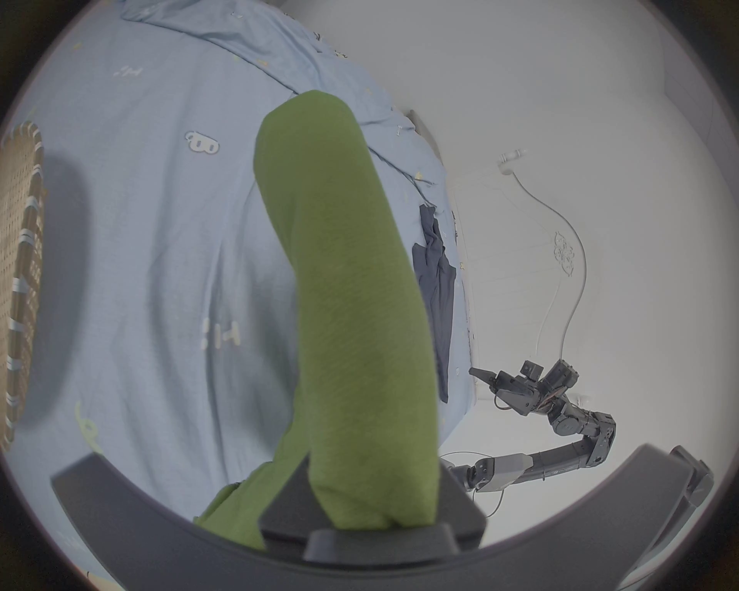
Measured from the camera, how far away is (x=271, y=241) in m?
0.249

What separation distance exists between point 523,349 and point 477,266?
49.0 centimetres

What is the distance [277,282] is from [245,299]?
0.049 m

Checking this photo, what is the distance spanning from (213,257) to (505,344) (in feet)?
3.637

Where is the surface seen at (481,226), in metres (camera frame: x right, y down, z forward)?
(0.647, -0.402, 1.020)

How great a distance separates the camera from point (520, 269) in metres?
0.851

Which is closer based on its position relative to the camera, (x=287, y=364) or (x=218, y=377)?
(x=218, y=377)

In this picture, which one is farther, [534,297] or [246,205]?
[534,297]

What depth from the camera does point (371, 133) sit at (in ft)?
1.539

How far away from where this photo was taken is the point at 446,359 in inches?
25.14

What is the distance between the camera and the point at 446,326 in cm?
69.6

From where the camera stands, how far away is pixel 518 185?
2.935ft

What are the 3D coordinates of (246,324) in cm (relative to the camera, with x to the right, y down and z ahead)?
(-14.3, 3.3, 20.9)

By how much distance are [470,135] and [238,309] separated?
1.813 m

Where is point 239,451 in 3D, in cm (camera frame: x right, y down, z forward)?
(-14.9, 18.0, 16.6)

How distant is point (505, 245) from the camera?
0.919m

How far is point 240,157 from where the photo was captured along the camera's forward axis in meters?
0.217

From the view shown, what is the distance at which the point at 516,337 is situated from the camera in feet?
2.691

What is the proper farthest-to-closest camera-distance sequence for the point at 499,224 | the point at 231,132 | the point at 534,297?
the point at 499,224 > the point at 534,297 > the point at 231,132

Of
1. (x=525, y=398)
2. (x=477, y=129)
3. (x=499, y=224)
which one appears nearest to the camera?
(x=525, y=398)

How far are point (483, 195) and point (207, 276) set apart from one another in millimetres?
1355

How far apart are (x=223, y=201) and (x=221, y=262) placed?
81 mm

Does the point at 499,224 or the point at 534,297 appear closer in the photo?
the point at 534,297
